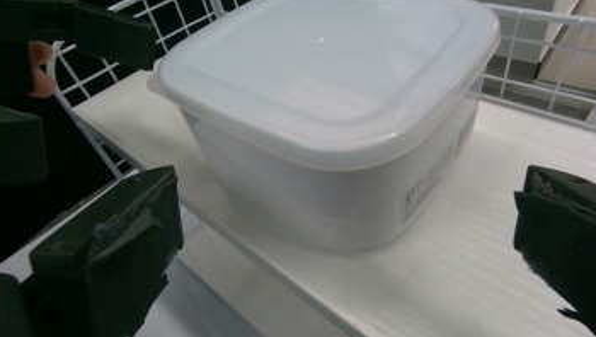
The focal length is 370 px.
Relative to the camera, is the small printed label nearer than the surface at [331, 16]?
Yes
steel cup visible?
No
